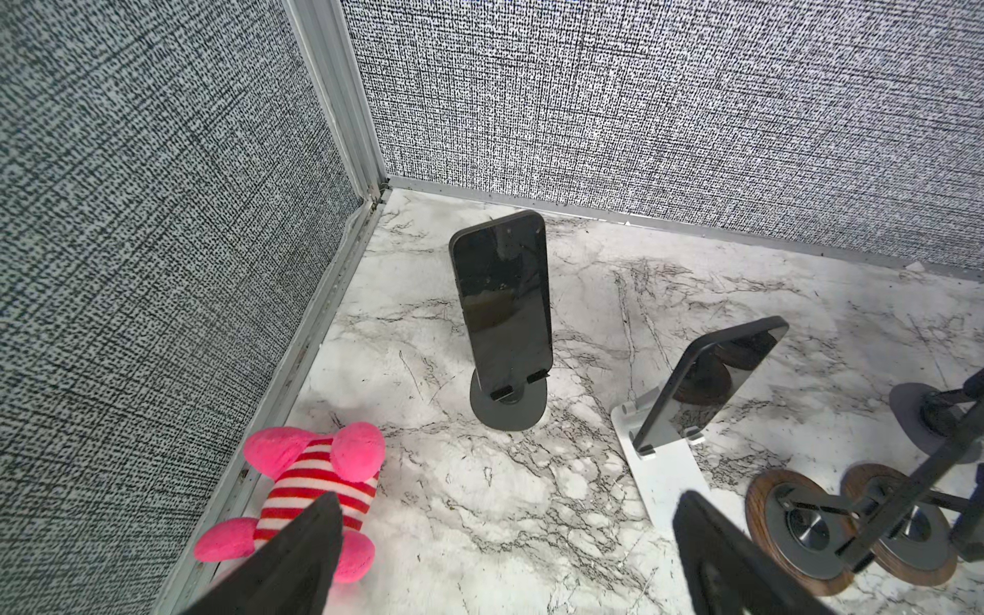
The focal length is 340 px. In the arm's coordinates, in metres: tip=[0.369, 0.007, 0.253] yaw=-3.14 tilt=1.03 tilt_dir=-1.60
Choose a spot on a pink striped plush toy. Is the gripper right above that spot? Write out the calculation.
Pink striped plush toy: pixel (312, 464)
Where the gripper would land: (488, 538)
Error right in the picture ≈ -0.138 m
Error up in the picture ≈ 0.045 m
Picture right, in the arm's axes = (cos(yaw), sin(yaw)) = (cos(-3.14), sin(-3.14)) = (-1.000, -0.002)
Picture up, in the arm's axes = (-sin(yaw), cos(yaw)) = (0.002, -1.000)
Move = error right × picture right + error up × picture up = -0.138 × (-1.000, -0.002) + 0.045 × (0.002, -1.000) = (0.138, -0.045) m
Target = tip + move = (0.369, 0.007) + (0.138, -0.045) = (0.507, -0.038) m
Distance to move = √(0.138² + (-0.045)²) = 0.145 m
Lined up (within 0.02 m)? 0.145 ≥ 0.02, so no
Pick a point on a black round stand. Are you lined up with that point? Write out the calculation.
Black round stand: pixel (517, 411)
Where the gripper would land: (488, 538)
Error right in the picture ≈ 0.028 m
Error up in the picture ≈ 0.106 m
Picture right, in the arm's axes = (cos(yaw), sin(yaw)) = (cos(-3.14), sin(-3.14)) = (-1.000, -0.002)
Picture up, in the arm's axes = (-sin(yaw), cos(yaw)) = (0.002, -1.000)
Move = error right × picture right + error up × picture up = 0.028 × (-1.000, -0.002) + 0.106 × (0.002, -1.000) = (-0.028, -0.106) m
Target = tip + move = (0.369, 0.007) + (-0.028, -0.106) = (0.341, -0.099) m
Distance to move = √((-0.028)² + (-0.106)²) = 0.110 m
Lined up (within 0.02 m)? 0.110 ≥ 0.02, so no
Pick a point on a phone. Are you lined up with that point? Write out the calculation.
Phone: pixel (500, 248)
Where the gripper would land: (488, 538)
Error right in the picture ≈ 0.002 m
Error up in the picture ≈ 0.158 m
Picture right, in the arm's axes = (cos(yaw), sin(yaw)) = (cos(-3.14), sin(-3.14)) = (-1.000, -0.002)
Picture up, in the arm's axes = (-sin(yaw), cos(yaw)) = (0.002, -1.000)
Move = error right × picture right + error up × picture up = 0.002 × (-1.000, -0.002) + 0.158 × (0.002, -1.000) = (-0.002, -0.158) m
Target = tip + move = (0.369, 0.007) + (-0.002, -0.158) = (0.367, -0.151) m
Distance to move = √((-0.002)² + (-0.158)²) = 0.158 m
Lined up (within 0.02 m)? 0.158 ≥ 0.02, so no
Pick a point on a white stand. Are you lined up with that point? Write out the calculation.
White stand: pixel (668, 475)
Where the gripper would land: (488, 538)
Error right in the picture ≈ 0.171 m
Error up in the picture ≈ 0.048 m
Picture right, in the arm's axes = (cos(yaw), sin(yaw)) = (cos(-3.14), sin(-3.14)) = (-1.000, -0.002)
Picture up, in the arm's axes = (-sin(yaw), cos(yaw)) = (0.002, -1.000)
Move = error right × picture right + error up × picture up = 0.171 × (-1.000, -0.002) + 0.048 × (0.002, -1.000) = (-0.171, -0.048) m
Target = tip + move = (0.369, 0.007) + (-0.171, -0.048) = (0.198, -0.041) m
Distance to move = √((-0.171)² + (-0.048)²) = 0.178 m
Lined up (within 0.02 m)? 0.178 ≥ 0.02, so no
